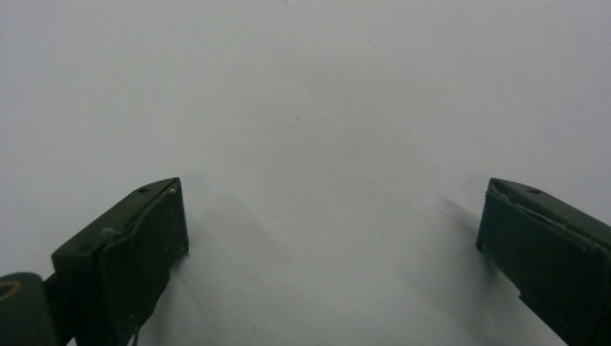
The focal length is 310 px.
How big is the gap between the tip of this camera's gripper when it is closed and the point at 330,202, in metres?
0.005

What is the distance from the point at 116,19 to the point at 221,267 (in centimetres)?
12.8

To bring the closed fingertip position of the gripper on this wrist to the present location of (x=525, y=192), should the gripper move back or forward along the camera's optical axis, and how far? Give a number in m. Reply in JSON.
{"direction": "back", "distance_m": 0.037}

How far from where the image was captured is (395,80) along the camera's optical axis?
13.0cm

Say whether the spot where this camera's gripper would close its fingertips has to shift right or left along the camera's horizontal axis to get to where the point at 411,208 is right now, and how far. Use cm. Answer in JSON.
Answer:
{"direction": "right", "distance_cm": 2.8}

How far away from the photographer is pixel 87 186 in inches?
4.33

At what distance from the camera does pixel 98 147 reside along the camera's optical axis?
116 millimetres

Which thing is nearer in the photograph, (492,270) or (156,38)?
(492,270)

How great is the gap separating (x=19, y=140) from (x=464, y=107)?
0.172m

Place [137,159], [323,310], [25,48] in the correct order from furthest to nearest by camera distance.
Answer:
[25,48] → [137,159] → [323,310]

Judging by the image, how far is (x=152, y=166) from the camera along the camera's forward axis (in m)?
0.114

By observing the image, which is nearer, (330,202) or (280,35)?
(330,202)

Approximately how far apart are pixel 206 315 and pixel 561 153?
13.7 cm

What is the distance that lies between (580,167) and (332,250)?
0.097 m

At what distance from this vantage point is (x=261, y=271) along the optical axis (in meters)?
0.099

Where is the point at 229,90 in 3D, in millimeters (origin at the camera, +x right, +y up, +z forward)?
(-31, 34, 128)

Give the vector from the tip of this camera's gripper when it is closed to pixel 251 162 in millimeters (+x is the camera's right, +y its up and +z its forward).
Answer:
(-28, 10, 2)

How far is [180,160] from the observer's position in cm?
11.5

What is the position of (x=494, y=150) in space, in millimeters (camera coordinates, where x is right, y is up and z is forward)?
(71, 8, 117)

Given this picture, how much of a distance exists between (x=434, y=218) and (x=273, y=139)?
0.064m

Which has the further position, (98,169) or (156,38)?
(156,38)

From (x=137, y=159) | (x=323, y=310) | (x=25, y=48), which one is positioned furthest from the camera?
(x=25, y=48)

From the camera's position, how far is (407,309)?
95 mm

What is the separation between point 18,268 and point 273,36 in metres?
0.127

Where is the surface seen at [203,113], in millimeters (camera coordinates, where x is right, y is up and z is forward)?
(-40, 23, 124)

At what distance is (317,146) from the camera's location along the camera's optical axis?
11.7 cm

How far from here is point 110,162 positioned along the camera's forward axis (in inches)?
4.49
